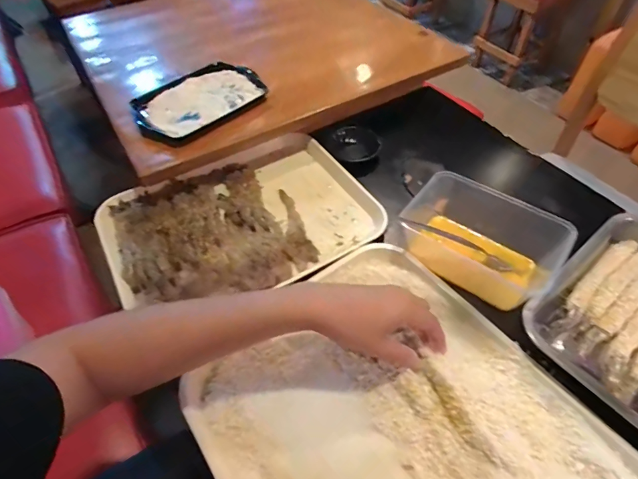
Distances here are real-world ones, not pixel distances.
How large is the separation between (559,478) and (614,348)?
0.15 meters

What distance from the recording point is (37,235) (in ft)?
2.79

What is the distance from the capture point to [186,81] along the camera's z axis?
63.0cm

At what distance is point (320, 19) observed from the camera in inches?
33.10

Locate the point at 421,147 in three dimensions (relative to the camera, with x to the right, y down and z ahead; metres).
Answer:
(0.169, -0.152, 0.633)

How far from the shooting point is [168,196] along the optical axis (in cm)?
56.3

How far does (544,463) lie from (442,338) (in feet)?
0.44

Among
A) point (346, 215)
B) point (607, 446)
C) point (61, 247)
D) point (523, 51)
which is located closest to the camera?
point (607, 446)

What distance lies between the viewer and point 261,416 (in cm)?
37.8

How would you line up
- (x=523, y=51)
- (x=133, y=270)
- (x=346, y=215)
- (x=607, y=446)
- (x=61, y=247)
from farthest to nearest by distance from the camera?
(x=523, y=51), (x=61, y=247), (x=346, y=215), (x=133, y=270), (x=607, y=446)

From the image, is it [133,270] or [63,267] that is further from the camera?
[63,267]

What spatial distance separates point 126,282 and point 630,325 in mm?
591

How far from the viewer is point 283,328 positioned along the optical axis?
1.116 feet

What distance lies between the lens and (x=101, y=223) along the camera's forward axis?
1.776 ft

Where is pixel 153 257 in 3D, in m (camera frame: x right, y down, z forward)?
(-0.213, 0.024, 0.493)

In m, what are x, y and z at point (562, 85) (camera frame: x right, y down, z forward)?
(1.373, -0.868, 2.161)

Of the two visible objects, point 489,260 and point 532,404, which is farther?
point 489,260

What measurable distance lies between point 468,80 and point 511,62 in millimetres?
264

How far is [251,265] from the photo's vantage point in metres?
0.49

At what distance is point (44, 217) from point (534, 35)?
2.42 m

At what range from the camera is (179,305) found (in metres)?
0.35

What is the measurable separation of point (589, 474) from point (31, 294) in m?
1.10

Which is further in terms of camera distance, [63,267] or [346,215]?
[63,267]
